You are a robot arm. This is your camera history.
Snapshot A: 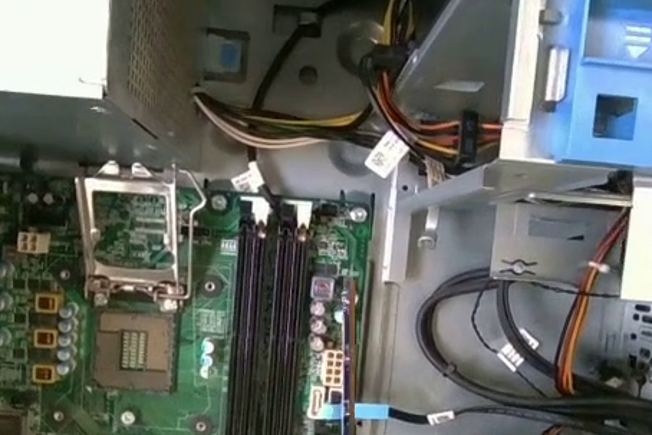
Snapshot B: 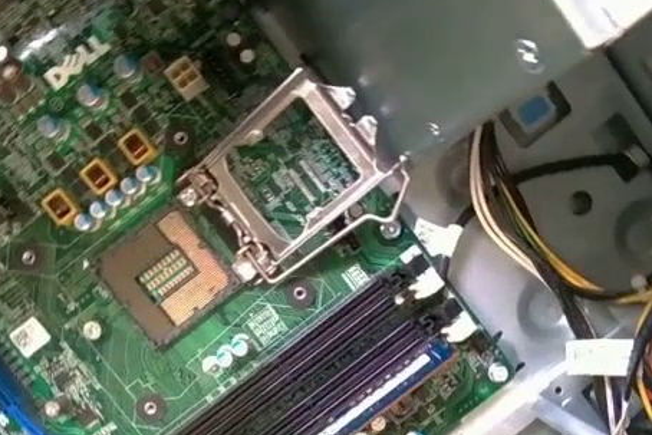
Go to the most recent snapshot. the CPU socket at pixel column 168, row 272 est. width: 0.040 m.
